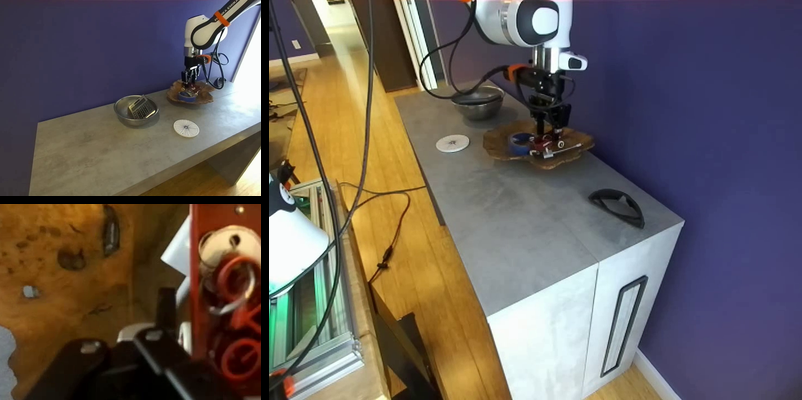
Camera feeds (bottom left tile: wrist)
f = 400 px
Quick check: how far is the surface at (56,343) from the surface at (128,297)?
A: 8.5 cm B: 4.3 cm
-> B
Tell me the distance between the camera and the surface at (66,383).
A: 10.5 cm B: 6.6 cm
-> A
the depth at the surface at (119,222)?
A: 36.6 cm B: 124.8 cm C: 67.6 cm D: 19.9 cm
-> D
